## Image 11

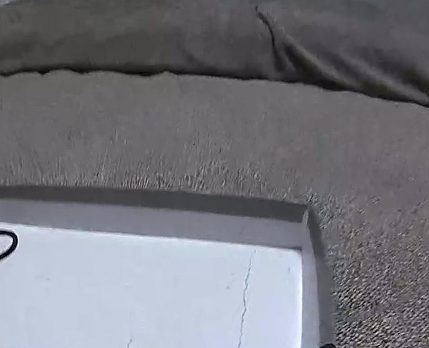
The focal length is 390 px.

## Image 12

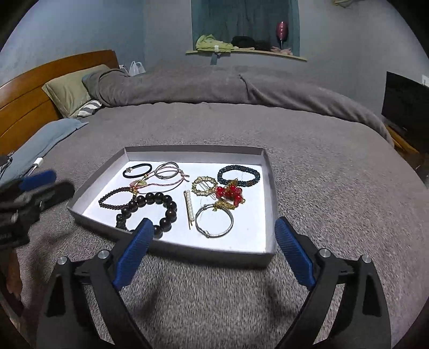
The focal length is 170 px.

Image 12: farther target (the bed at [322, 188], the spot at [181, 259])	The bed at [322, 188].
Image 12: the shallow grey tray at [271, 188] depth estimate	0.206 m.
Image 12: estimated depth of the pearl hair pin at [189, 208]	0.215 m.
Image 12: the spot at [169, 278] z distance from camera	0.140 m.
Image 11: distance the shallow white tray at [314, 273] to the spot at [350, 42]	0.548 m.
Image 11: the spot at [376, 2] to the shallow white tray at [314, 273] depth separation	1.714 m.
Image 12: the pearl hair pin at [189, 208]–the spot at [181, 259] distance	0.074 m.
